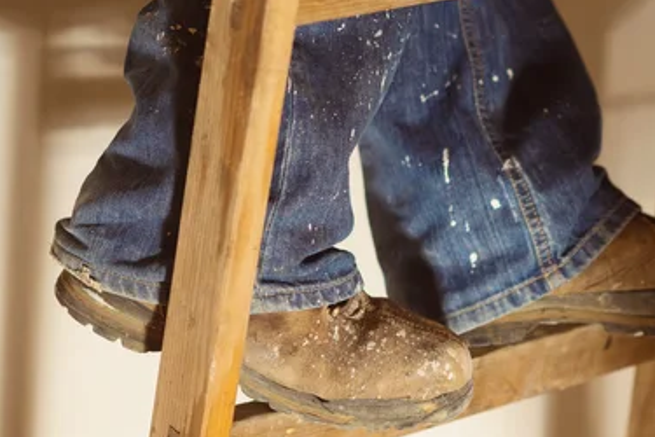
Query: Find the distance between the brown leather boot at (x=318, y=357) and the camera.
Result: Somewhere near 1.36 m.
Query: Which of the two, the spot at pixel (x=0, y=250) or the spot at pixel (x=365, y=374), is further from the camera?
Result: The spot at pixel (x=0, y=250) is further away.
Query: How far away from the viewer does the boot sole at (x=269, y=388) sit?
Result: The boot sole at (x=269, y=388) sits about 1.39 m away.
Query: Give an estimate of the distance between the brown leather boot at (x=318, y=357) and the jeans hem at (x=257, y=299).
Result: About 0.06 m.
